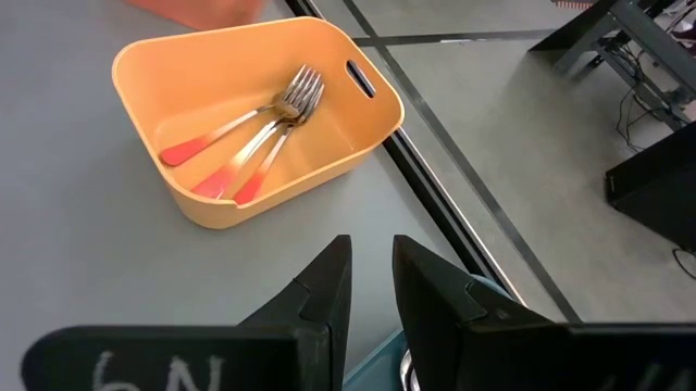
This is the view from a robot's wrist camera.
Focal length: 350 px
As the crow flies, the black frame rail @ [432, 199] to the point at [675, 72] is 257.0cm.
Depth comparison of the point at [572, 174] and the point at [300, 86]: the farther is the point at [572, 174].
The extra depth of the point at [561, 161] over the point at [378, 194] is 166.5cm.
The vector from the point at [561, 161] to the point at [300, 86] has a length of 210.6cm.
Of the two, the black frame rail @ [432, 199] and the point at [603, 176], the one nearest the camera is the black frame rail @ [432, 199].
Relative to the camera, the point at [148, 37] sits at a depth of 36.2cm.
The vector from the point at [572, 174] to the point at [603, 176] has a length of 26.0cm.
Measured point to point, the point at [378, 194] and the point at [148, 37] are 28.7cm apart.
